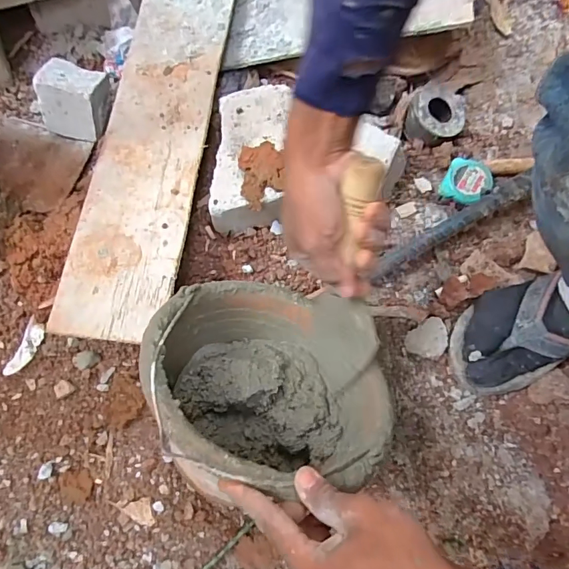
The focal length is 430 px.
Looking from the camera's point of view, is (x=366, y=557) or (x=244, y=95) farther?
(x=244, y=95)

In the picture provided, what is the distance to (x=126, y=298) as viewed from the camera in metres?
0.506

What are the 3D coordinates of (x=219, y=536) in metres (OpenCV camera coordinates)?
(-0.079, 0.303, 0.494)

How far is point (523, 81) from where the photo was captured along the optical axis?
70.8 cm

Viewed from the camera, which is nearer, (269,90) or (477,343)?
(477,343)

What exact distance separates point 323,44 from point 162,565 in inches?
21.58

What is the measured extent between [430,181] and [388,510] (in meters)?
0.496

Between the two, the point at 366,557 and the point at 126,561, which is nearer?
the point at 366,557

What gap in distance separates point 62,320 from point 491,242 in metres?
0.573

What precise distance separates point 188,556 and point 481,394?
40.5 cm

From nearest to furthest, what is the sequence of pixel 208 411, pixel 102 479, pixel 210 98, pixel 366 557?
pixel 366 557, pixel 208 411, pixel 102 479, pixel 210 98

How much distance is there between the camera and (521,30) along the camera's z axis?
74.8cm

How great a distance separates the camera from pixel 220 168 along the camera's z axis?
0.603m

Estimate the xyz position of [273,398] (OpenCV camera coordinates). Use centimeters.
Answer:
(-1.4, 12.9, 47.7)

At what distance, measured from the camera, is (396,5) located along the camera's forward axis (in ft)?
1.013

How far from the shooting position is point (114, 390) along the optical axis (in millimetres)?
547

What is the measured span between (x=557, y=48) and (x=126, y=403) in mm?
852

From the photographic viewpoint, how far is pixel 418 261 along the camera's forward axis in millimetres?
616

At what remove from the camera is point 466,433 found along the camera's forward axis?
1.750 ft

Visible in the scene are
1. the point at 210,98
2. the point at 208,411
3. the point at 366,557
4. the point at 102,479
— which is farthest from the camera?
the point at 210,98

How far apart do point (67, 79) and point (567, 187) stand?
0.681 m

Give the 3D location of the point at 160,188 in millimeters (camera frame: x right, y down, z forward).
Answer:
(-167, -125, 570)

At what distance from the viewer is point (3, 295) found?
0.609 metres
